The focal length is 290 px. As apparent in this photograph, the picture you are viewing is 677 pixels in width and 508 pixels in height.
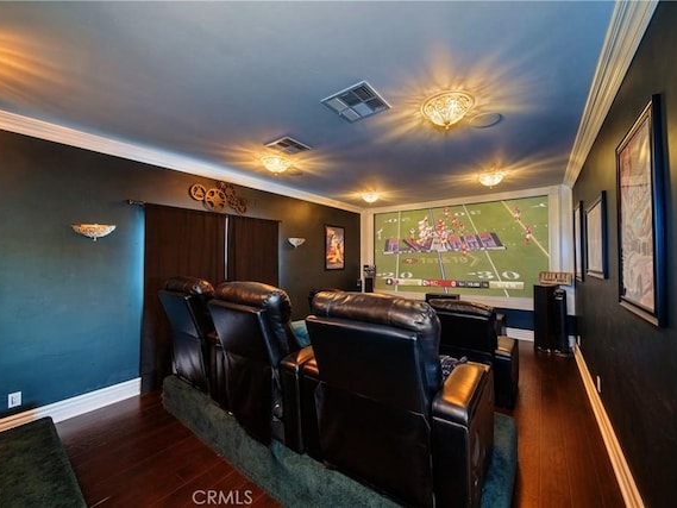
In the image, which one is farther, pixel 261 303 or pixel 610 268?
pixel 610 268

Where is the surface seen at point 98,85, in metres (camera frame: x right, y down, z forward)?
(-1.66, -1.17, 2.06)

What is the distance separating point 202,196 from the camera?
3778 millimetres

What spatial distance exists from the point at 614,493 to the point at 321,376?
6.18ft

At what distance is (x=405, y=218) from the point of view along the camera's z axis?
6.31m

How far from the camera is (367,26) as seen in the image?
150 cm

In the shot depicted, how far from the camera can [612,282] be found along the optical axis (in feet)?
6.55

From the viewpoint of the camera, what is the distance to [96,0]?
1.39 metres

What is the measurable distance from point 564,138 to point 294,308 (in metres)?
4.36

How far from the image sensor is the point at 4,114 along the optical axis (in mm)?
2439

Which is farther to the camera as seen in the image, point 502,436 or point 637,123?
point 502,436

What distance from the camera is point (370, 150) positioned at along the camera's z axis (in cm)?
320

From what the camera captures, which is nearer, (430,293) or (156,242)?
(156,242)

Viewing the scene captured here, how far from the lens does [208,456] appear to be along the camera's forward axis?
213 centimetres

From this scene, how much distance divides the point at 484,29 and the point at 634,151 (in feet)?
3.36

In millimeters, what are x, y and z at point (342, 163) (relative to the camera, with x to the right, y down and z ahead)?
(54, -1150, 3674)

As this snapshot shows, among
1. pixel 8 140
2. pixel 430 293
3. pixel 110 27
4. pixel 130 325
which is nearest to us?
pixel 110 27

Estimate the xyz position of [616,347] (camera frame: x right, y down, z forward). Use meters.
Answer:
(1.91, 0.64, 1.91)

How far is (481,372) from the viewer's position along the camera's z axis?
1443 mm

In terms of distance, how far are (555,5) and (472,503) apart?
227cm

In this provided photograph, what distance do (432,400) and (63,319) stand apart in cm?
330

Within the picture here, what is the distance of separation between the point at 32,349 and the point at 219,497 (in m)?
2.19

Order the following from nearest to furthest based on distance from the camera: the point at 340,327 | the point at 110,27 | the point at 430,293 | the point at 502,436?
the point at 340,327 < the point at 110,27 < the point at 502,436 < the point at 430,293
